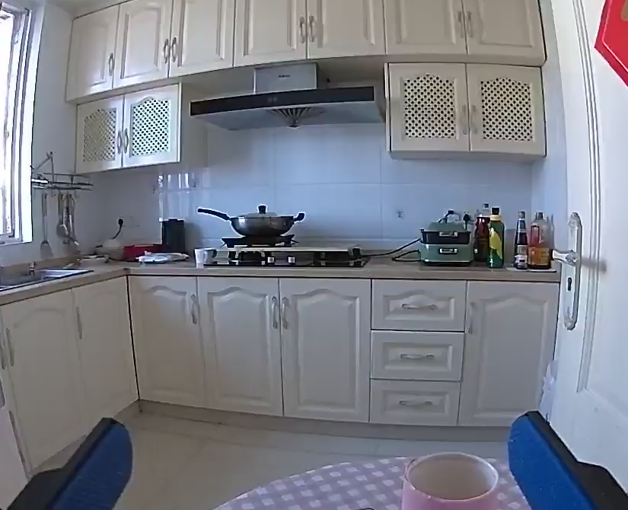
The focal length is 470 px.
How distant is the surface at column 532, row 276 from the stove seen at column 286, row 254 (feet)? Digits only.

3.6

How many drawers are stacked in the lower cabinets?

There are three drawers.

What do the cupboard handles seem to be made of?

Silver-coloured metal

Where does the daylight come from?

Daylight comes in through the window on the left.

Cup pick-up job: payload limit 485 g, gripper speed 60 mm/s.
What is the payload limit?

485 g

